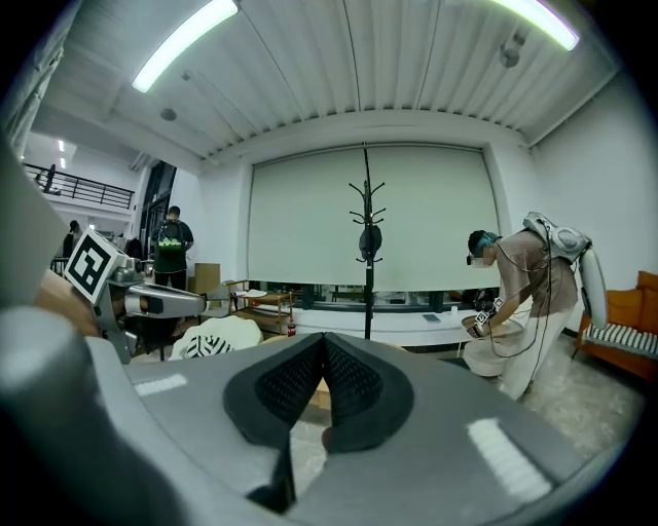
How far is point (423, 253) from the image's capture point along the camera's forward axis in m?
1.575

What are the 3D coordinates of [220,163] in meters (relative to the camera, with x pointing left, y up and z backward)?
(1.766, 1.586, -2.107)

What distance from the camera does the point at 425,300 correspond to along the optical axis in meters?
1.769

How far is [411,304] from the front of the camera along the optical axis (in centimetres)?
178.7

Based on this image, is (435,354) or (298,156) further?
(298,156)

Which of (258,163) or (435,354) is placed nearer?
(435,354)

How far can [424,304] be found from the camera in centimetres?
174.4

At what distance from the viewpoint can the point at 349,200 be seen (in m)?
1.802

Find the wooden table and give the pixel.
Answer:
(319,395)

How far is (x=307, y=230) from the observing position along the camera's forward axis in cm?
191.1

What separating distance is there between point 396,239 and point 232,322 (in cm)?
193.9

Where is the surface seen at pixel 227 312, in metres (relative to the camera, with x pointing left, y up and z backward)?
(1.105, -0.625, -1.549)

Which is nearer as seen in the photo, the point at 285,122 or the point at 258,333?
the point at 258,333

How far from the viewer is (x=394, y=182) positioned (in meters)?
1.673

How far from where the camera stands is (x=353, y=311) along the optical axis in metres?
1.845

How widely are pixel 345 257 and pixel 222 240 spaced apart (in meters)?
1.750

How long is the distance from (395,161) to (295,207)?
1.397 meters

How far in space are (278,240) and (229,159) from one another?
1639 millimetres
